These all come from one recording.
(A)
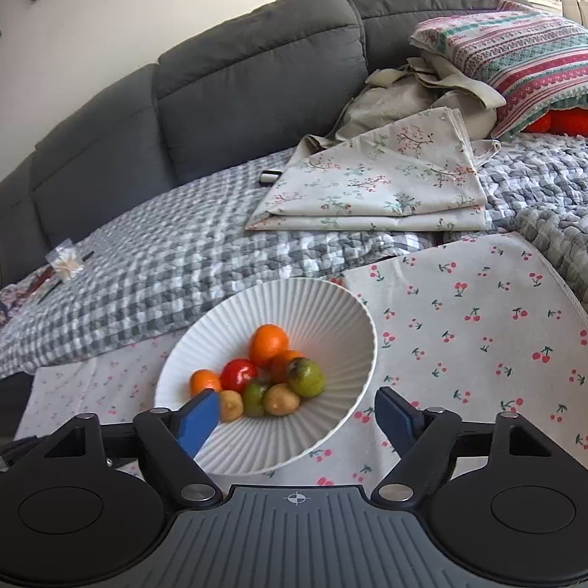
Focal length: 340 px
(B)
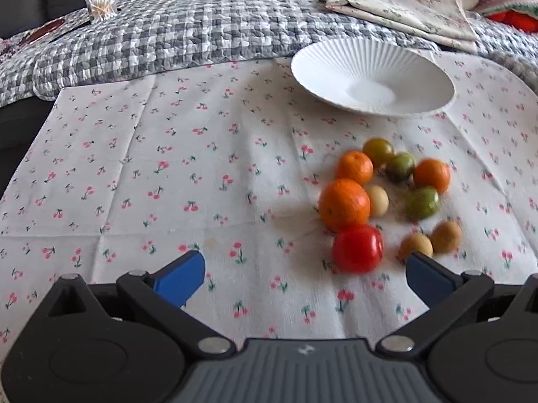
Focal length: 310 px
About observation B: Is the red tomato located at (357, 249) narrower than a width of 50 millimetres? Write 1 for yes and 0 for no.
1
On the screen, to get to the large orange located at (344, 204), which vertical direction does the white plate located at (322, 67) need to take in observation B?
down
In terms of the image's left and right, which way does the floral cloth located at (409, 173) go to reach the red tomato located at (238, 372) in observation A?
left
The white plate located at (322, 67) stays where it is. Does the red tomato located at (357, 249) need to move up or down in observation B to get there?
up
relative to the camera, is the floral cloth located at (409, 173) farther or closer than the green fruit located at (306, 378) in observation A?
farther
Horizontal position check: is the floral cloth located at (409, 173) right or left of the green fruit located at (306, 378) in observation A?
right
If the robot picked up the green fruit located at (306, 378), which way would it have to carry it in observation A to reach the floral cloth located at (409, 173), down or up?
up
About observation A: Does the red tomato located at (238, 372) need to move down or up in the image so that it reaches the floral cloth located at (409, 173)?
up
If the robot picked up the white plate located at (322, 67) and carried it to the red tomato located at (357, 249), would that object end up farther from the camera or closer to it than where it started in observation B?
closer
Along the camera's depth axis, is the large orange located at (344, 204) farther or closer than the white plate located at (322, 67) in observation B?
closer
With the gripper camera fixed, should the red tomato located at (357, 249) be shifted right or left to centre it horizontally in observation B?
left
